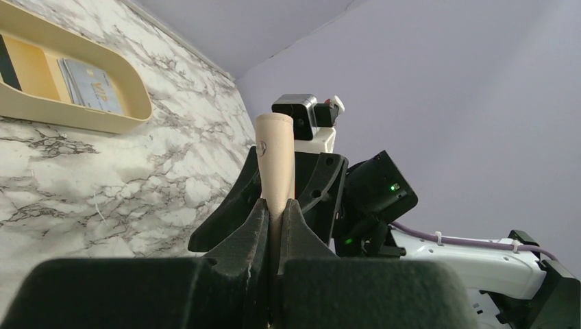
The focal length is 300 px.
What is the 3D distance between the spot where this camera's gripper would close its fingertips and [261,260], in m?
0.075

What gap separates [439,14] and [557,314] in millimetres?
736

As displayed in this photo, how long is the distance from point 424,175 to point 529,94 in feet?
1.016

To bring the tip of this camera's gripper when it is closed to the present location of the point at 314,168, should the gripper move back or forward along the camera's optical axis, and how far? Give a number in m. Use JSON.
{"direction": "forward", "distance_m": 0.121}

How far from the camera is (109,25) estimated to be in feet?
1.522

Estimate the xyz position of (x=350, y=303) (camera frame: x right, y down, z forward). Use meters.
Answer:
(0.006, 0.014, 0.031)

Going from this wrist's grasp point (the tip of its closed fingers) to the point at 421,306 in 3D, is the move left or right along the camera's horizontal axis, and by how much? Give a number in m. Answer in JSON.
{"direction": "right", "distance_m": 0.021}

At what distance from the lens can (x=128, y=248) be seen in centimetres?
31.8

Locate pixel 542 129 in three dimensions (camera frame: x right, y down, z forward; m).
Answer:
(0.590, -0.090, 0.693)

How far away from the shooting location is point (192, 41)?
2.414 feet

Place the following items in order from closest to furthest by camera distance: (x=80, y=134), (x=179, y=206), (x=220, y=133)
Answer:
(x=80, y=134) → (x=179, y=206) → (x=220, y=133)

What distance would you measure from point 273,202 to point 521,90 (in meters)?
0.837

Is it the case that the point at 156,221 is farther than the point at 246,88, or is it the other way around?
the point at 246,88

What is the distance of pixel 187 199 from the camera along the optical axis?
44.8cm

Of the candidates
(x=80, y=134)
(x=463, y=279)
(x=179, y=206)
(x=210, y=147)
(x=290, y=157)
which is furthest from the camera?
(x=210, y=147)

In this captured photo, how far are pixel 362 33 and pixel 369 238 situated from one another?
0.702m

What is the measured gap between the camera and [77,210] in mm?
284

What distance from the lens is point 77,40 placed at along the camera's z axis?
0.334 meters

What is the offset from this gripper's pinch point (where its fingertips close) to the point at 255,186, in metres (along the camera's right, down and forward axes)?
(-0.027, -0.002, 0.122)

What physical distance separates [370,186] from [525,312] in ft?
0.867

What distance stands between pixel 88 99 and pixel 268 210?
12.98 inches

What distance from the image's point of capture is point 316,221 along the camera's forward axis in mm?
253

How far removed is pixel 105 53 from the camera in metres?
0.370

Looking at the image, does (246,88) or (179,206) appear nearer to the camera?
(179,206)

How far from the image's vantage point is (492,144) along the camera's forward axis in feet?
2.379

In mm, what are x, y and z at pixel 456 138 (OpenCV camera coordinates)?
(417, -74, 752)

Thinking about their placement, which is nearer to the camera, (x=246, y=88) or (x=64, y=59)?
(x=64, y=59)
